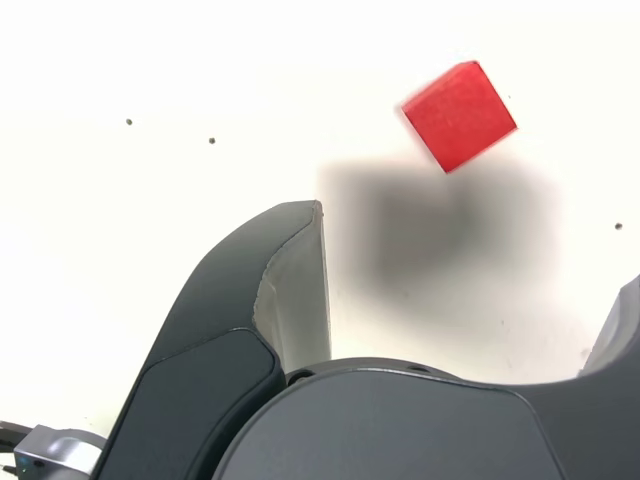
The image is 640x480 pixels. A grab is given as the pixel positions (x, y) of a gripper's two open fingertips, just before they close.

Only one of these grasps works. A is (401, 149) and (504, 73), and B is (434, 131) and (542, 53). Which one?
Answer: A

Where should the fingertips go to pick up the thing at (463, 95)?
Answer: [[403, 147], [502, 75]]

